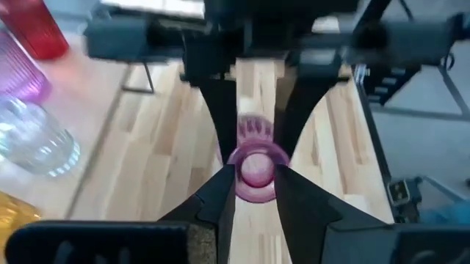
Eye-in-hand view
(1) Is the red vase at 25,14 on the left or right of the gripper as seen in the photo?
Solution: left
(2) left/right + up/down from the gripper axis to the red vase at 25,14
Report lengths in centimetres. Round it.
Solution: Shift 31 centimetres to the left and 10 centimetres up.
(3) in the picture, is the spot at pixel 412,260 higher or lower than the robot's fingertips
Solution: The spot at pixel 412,260 is lower in the picture.
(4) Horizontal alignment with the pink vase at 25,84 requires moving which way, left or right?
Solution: Pretty sure it's left.
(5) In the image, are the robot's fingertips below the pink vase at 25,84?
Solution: Yes.
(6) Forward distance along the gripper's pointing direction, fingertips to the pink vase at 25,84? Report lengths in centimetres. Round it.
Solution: Approx. 23 centimetres.
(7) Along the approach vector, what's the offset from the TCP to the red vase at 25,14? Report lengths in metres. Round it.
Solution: Something like 0.27 metres.
